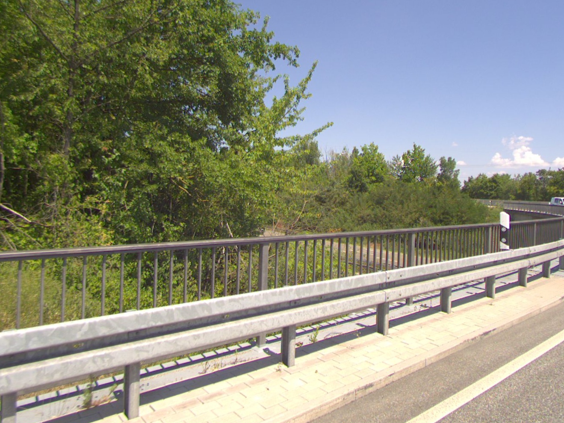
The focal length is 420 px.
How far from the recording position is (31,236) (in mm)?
7406

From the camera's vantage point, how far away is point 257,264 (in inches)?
421

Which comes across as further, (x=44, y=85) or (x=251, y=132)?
(x=251, y=132)

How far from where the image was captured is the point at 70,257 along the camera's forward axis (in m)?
6.58

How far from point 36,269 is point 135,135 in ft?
11.2

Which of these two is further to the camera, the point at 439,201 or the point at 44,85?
the point at 439,201

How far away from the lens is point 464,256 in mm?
6556

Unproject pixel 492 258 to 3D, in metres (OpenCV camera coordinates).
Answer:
(2.92, 0.62, 5.88)

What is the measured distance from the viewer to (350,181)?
77762mm

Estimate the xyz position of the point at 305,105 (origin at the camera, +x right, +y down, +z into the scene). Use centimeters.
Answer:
(86, -363, 1494)

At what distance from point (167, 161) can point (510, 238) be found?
6.46 meters

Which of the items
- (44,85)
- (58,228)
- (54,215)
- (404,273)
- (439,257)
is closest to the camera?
(439,257)

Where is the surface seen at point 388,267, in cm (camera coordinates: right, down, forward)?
(1025, 517, 4108)

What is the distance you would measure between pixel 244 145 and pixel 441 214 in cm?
5621

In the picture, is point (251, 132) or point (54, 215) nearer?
point (54, 215)

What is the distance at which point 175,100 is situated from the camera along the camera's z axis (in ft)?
39.9

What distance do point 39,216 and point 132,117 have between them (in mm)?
3549

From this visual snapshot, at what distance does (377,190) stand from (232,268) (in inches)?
2502

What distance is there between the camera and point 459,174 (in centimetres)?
6868

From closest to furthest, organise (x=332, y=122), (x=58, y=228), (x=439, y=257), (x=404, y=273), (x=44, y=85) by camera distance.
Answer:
(x=439, y=257), (x=58, y=228), (x=44, y=85), (x=332, y=122), (x=404, y=273)

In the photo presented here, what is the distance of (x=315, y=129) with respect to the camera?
45.7 ft

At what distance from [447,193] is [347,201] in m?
16.5

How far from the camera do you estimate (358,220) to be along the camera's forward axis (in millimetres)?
70535
